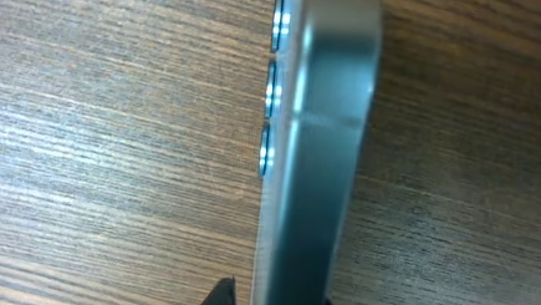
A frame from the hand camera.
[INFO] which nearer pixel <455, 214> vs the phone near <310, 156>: The phone near <310, 156>
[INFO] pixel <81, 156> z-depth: 124 mm
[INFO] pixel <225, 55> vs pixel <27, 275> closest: Pixel <225, 55>
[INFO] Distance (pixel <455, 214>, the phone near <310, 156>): 90 mm
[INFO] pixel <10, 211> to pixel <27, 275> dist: 29 mm
